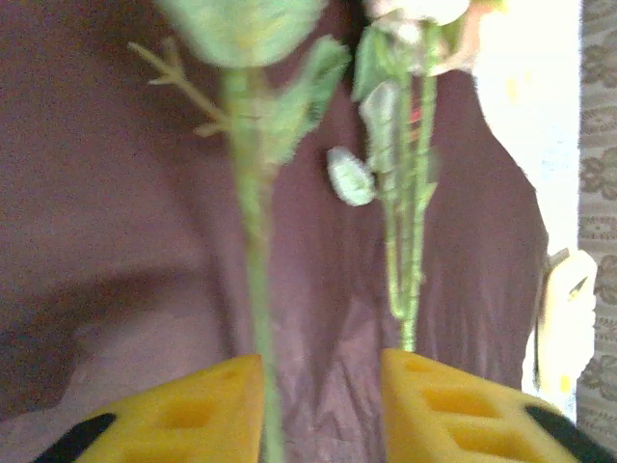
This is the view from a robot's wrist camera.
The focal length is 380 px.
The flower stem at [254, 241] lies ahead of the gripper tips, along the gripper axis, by 5.3 centimeters.
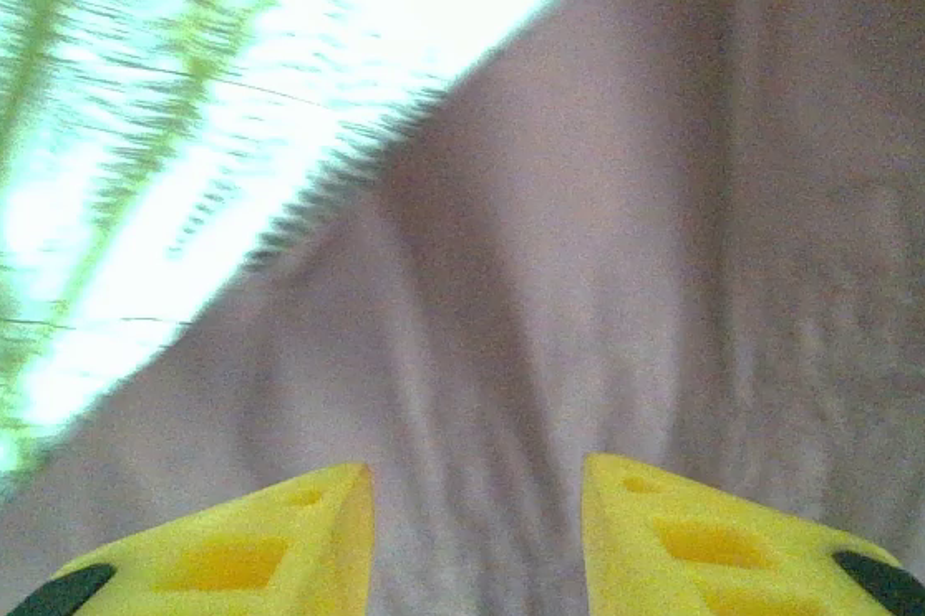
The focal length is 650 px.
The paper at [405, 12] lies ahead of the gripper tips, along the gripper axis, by 11.7 centimeters.
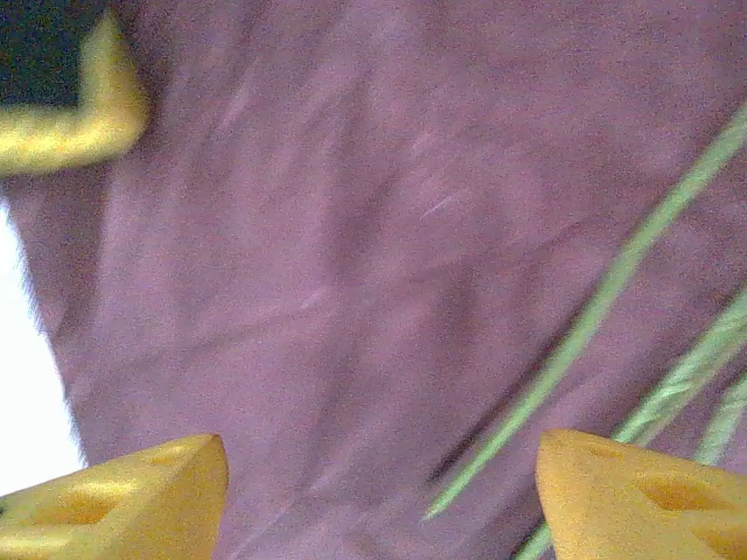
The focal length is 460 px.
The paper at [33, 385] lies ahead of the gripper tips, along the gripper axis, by 10.1 centimeters.
